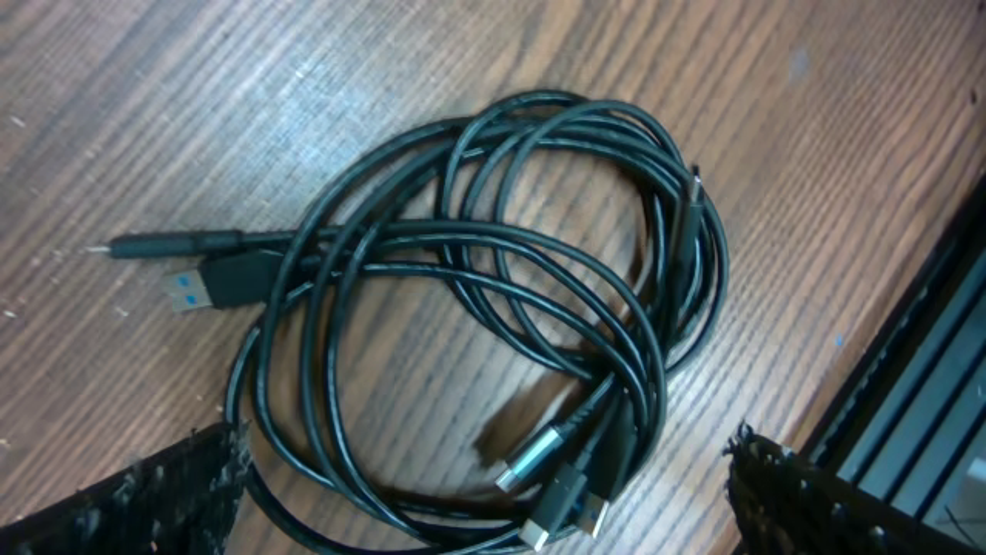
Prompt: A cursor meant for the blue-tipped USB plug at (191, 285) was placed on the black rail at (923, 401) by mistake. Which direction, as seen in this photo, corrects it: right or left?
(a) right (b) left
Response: (b)

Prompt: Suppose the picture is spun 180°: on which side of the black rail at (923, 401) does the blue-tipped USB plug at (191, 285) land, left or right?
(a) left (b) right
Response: (b)

